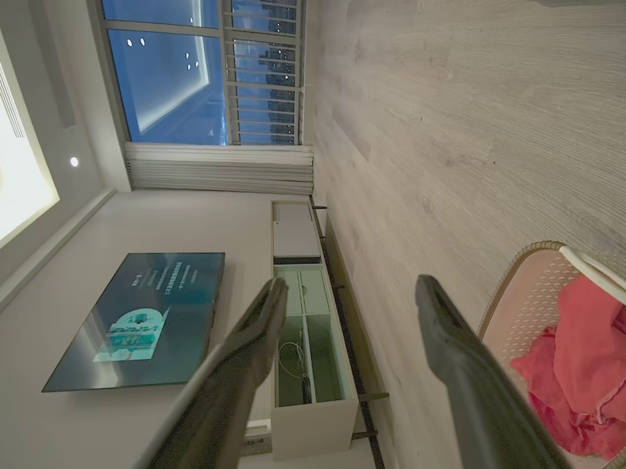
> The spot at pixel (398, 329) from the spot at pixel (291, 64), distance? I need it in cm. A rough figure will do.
357 centimeters
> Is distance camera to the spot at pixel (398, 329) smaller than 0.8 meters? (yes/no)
No
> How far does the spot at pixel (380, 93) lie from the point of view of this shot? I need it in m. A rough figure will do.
1.50 meters
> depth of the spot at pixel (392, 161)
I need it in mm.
1344 millimeters
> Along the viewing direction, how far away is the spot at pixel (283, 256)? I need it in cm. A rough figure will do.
224 centimeters
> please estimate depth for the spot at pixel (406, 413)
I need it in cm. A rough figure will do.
127 centimeters
